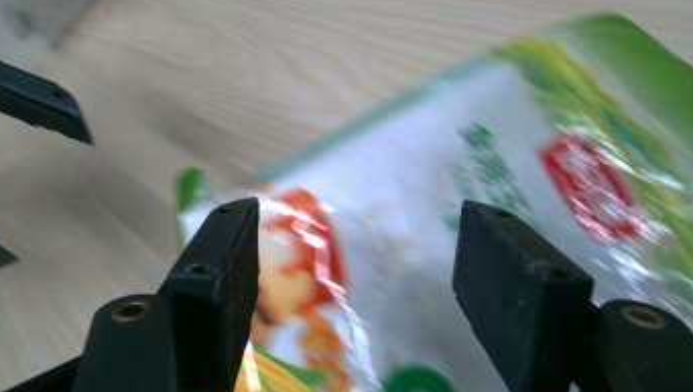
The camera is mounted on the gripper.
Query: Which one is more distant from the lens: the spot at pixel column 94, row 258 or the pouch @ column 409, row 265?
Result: The spot at pixel column 94, row 258.
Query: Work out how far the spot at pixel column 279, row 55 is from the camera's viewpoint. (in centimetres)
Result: 25.3 centimetres.
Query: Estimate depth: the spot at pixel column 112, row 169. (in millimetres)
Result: 260 millimetres.
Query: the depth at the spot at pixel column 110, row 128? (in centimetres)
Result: 27.8 centimetres.
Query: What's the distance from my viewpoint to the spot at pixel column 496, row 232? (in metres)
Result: 0.087 metres.
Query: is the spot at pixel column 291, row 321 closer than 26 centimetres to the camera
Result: Yes.
